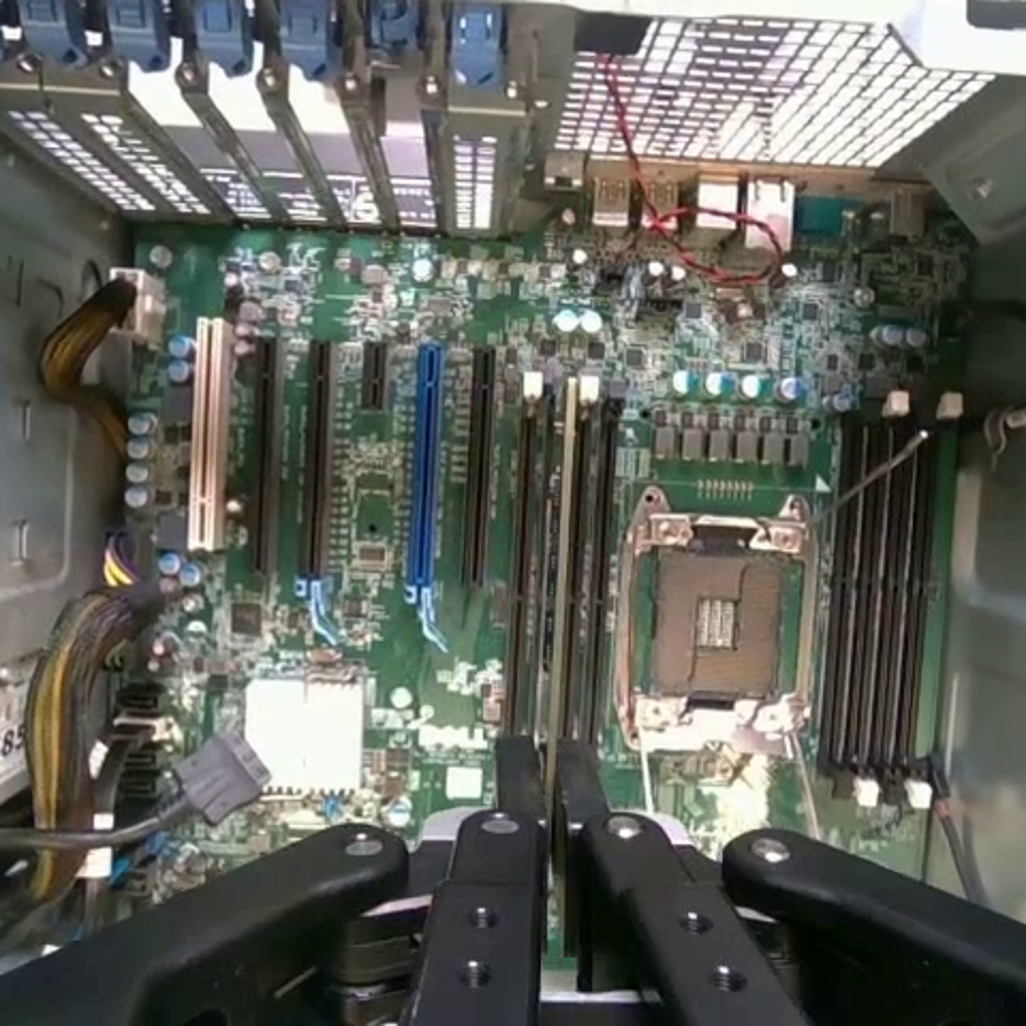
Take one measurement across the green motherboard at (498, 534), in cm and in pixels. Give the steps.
Physical size ≈ 26.1 cm
Edges: (133, 534), (826, 534)
Size in the image = 826 − 133 = 693 px
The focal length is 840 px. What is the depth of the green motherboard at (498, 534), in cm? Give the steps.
Distance from the camera = focal length × physical size ÷ size in the image = 840 × 26.1 ÷ 693 = 31.6 cm
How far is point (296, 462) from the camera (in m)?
0.318
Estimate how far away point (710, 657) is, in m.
0.323
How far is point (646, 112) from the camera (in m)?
0.248
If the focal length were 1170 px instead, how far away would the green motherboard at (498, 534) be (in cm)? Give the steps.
Distance from the camera = focal length × physical size ÷ size in the image = 1170 × 26.1 ÷ 693 = 44.1 cm
